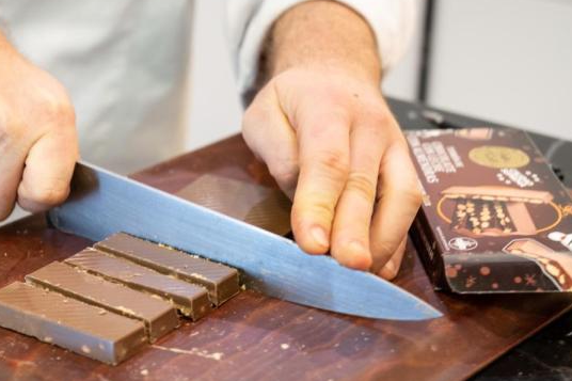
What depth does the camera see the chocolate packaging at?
90.7cm
